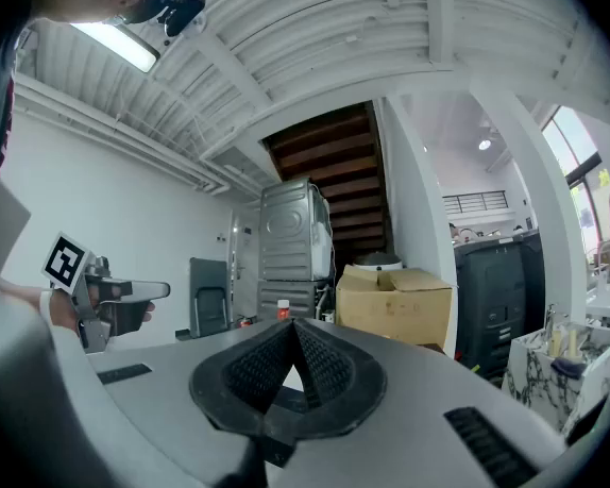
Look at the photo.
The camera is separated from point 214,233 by 7.7 feet.
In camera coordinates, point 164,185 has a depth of 5.4 feet.
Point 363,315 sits 2.3 feet from the camera.
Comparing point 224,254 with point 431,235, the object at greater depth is point 224,254.
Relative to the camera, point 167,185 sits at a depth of 5.5 feet.
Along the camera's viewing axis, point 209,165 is 5.6 feet out.
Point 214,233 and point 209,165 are 3.5 feet apart.
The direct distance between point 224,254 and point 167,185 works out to 4.5 feet.
